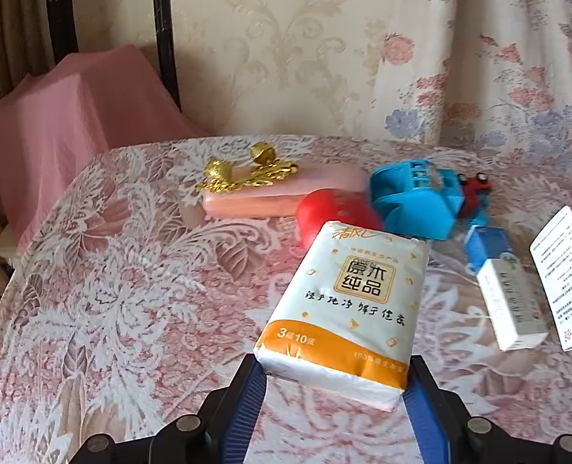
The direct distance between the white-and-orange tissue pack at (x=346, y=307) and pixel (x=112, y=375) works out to 18 centimetres.
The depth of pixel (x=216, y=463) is 6 centimetres.
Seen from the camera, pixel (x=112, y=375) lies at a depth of 19 centimetres.
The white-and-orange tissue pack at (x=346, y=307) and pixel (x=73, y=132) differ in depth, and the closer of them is the white-and-orange tissue pack at (x=346, y=307).
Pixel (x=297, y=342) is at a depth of 10 centimetres.
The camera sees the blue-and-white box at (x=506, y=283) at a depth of 20 centimetres.
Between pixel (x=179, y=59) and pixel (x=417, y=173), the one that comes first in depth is pixel (x=417, y=173).
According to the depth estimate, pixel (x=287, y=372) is 10 centimetres from the camera.
